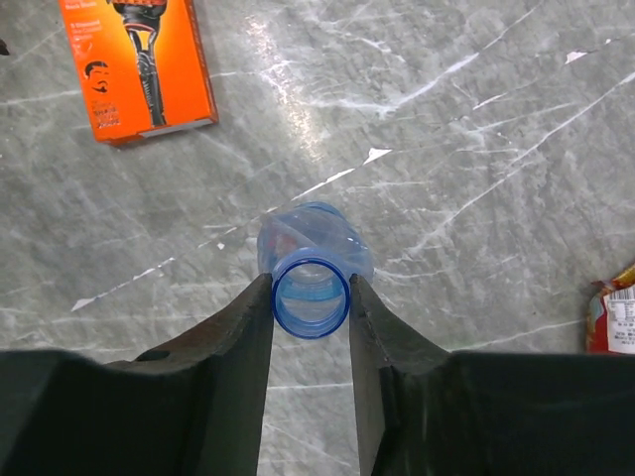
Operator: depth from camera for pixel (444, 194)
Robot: 353 mm
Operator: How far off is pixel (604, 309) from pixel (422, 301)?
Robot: 149 mm
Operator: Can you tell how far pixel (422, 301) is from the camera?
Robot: 363 mm
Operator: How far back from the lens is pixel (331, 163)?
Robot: 348 mm
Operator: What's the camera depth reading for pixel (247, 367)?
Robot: 85 mm
